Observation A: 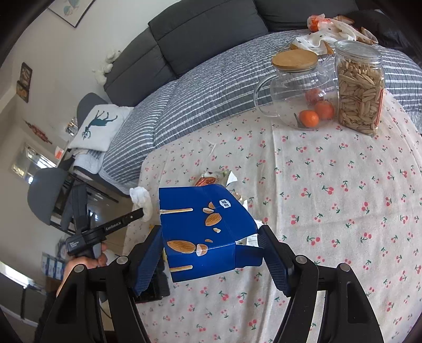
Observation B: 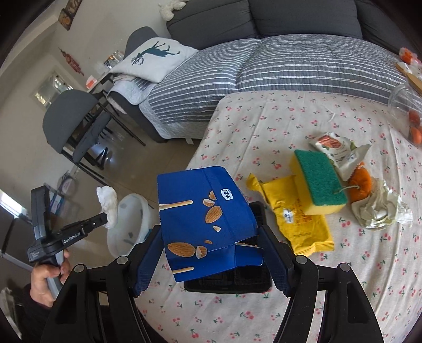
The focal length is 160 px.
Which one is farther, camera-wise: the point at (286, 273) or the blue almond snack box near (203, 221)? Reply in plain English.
The blue almond snack box near (203, 221).

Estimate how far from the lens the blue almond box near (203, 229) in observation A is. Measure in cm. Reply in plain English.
It's 11.2cm away.

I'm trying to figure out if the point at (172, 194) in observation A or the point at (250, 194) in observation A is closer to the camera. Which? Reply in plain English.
The closer one is the point at (172, 194) in observation A.

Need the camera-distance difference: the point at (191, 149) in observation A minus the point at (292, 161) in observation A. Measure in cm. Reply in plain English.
16.7cm behind.

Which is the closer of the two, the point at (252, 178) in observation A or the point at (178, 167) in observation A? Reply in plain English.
The point at (252, 178) in observation A is closer.

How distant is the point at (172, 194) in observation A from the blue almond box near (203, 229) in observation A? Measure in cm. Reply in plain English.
Close to 5.4cm.

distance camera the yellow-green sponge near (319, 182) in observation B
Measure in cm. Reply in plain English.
It's about 16.5cm away.

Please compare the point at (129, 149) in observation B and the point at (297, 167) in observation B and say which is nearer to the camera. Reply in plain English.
Pretty sure it's the point at (297, 167) in observation B.

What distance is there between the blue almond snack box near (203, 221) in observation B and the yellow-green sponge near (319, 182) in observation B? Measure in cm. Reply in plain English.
14.7cm or so.

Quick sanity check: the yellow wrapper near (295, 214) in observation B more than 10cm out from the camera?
Yep.

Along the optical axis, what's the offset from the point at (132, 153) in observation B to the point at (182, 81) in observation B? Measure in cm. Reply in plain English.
Roughly -72.5cm.

